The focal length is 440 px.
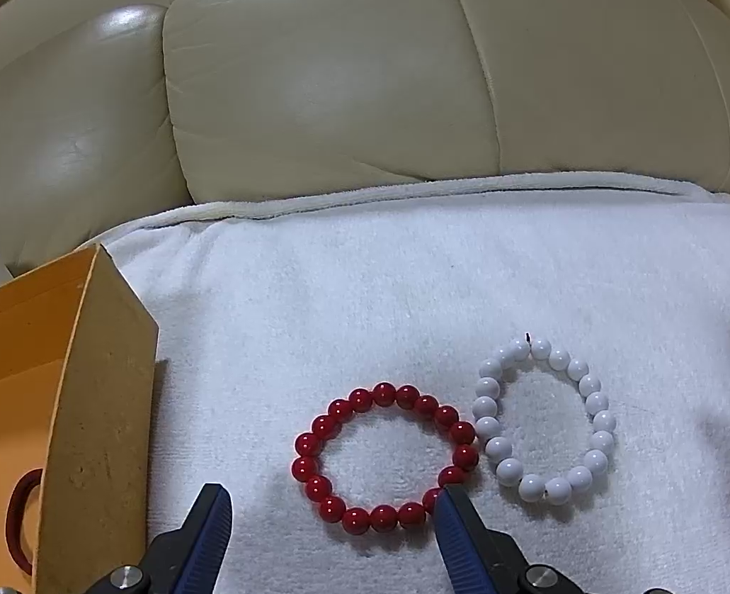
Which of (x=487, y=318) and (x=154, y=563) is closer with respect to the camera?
(x=154, y=563)

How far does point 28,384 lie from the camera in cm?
19.4

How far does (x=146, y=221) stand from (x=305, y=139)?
0.141m

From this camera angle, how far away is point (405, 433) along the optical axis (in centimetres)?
15.8

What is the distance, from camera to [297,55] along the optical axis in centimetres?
29.5

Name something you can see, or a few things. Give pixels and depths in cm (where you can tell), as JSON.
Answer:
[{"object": "open orange cardboard box", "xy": [104, 406], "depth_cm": 13.6}, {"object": "white terry towel", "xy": [472, 293], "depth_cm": 21.6}, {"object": "white bead bracelet", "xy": [546, 420]}, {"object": "round red bead bracelet", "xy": [385, 459]}, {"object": "cream leather sofa", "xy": [331, 73], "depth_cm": 29.3}]

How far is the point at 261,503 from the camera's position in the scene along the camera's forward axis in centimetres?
14.3

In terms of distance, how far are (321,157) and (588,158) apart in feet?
0.677

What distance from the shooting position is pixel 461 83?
0.283 metres

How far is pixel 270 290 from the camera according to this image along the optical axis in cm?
23.7

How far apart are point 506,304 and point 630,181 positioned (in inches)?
8.05

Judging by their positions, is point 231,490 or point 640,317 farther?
point 640,317

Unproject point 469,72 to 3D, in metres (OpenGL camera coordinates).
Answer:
(0.076, 0.166, -0.281)

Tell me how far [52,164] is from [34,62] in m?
0.157

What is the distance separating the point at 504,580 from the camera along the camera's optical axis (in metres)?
0.070

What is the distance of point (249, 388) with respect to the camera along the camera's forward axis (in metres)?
0.185

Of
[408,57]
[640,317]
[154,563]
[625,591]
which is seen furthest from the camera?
[408,57]

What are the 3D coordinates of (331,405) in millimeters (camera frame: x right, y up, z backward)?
(-13, -42, -166)
